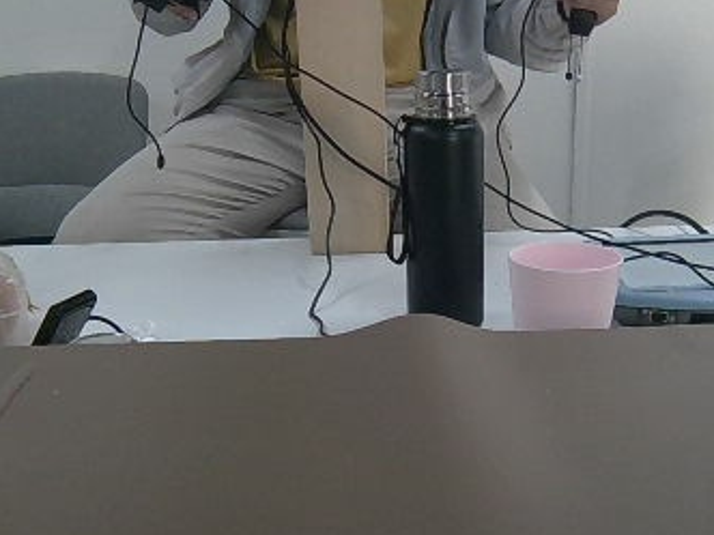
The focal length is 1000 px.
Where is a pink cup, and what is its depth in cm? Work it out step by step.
Position in the image: (564, 284)
Opposite edges: (512, 286), (616, 286)
Span in the image = 616 − 512 = 104 px
Actual span ≈ 6.7 cm
Depth = focal length × actual span / span in the image = 1000 × 6.7 / 104 = 64.4 cm
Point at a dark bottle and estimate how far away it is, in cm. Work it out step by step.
Position in the image: (444, 140)
Opposite edges: (403, 198), (482, 198)
Span in the image = 482 − 403 = 79 px
Actual span ≈ 7.0 cm
Depth = focal length × actual span / span in the image = 1000 × 7.0 / 79 = 88.6 cm
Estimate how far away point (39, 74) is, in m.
2.265
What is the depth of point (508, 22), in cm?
156.0
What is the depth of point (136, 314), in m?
0.978
